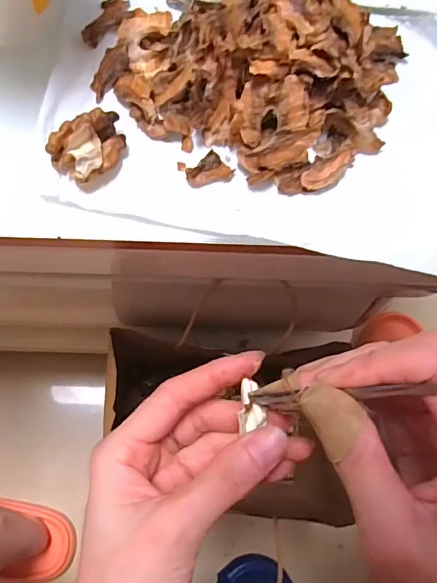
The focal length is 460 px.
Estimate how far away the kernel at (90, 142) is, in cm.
20.4
